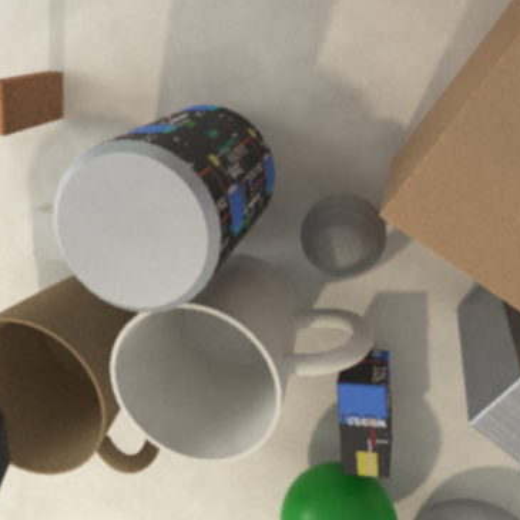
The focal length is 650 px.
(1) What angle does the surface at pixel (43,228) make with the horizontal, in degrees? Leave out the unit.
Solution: 0
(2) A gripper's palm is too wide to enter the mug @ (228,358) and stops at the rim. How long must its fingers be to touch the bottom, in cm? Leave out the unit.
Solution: 8.0
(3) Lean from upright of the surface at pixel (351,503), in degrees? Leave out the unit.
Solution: 26
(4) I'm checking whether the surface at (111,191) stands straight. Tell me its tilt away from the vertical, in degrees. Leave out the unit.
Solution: 90
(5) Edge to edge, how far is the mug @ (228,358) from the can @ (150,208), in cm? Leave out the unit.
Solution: 0.5
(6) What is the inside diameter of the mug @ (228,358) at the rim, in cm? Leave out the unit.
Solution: 8.0
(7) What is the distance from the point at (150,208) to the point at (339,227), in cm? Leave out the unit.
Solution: 10.0
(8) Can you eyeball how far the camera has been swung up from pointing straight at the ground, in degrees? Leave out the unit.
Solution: 25
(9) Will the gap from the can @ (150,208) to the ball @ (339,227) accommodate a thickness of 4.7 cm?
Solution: no
